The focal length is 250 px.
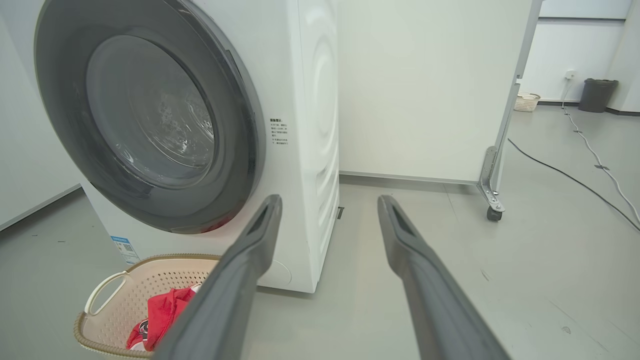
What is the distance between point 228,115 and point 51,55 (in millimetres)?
333

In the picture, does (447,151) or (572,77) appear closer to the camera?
(447,151)

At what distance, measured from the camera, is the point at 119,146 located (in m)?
0.52

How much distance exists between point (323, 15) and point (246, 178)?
397mm

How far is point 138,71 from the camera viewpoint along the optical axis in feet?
1.44

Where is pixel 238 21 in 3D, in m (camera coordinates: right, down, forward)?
(-0.116, -0.254, 0.342)

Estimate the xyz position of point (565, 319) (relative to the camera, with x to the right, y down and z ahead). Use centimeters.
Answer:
(56.2, 27.4, 52.6)

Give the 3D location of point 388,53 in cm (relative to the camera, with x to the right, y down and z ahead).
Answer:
(24.4, -52.0, 86.0)

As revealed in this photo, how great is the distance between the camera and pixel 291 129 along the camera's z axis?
1.323 feet

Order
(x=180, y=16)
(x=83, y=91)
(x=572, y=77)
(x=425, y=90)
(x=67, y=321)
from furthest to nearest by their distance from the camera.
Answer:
(x=572, y=77)
(x=425, y=90)
(x=67, y=321)
(x=83, y=91)
(x=180, y=16)

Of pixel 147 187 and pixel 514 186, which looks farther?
pixel 514 186

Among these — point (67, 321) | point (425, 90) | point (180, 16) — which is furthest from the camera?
point (425, 90)

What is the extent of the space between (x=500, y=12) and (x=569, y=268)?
0.79 meters

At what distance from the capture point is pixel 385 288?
63.6cm

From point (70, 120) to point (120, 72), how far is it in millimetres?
153

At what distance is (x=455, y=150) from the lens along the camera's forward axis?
0.96 meters

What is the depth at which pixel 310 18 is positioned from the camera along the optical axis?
0.42 m

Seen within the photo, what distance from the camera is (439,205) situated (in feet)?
3.18

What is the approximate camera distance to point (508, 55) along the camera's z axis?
0.78 meters

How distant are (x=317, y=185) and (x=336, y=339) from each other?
34.2 centimetres

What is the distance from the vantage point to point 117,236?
64.5 centimetres

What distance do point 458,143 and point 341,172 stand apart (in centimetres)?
49.0

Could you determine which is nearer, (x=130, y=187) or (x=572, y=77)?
(x=130, y=187)
